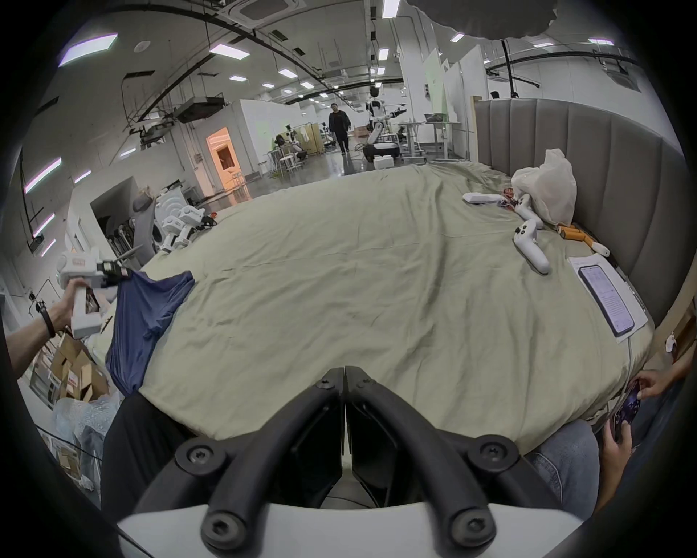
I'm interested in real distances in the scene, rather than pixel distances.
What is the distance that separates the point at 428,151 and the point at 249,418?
5154 millimetres

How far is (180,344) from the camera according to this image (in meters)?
0.312

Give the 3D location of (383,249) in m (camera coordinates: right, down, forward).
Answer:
(0.071, -0.062, 0.410)

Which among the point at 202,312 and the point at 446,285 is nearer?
the point at 446,285

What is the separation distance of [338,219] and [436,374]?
1.560 feet

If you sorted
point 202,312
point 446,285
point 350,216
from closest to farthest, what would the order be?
point 446,285 < point 202,312 < point 350,216

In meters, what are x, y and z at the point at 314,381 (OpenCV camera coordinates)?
(-0.042, 0.125, 0.230)

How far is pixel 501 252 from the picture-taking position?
328 millimetres

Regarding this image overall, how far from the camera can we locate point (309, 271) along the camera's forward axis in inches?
15.79

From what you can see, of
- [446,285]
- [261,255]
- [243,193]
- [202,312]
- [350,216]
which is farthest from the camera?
[243,193]

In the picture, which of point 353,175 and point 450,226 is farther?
point 353,175

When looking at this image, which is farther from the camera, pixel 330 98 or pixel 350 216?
pixel 330 98

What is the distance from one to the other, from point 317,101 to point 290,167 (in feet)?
9.963

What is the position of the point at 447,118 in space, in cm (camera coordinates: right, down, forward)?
(165.4, -270.0, 250.2)

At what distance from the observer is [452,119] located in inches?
97.10

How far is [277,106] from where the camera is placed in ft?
17.443

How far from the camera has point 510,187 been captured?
52.9cm

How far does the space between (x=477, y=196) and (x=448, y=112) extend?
3.466 metres

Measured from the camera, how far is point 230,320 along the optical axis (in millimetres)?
340

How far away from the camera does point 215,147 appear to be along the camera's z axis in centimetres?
531.3

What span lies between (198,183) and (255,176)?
7.568 ft

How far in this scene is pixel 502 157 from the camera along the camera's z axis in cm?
62.2

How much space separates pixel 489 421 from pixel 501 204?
0.559 metres
